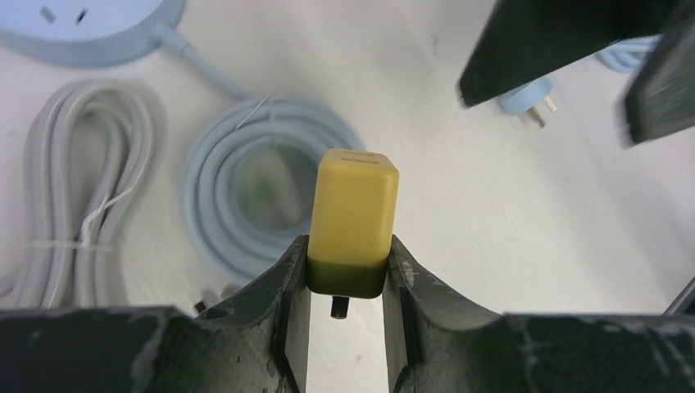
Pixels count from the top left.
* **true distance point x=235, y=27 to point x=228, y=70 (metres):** 0.029
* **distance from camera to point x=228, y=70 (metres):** 0.220
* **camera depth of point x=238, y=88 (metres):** 0.215
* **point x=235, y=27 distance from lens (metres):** 0.224
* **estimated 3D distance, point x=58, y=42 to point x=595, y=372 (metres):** 0.235
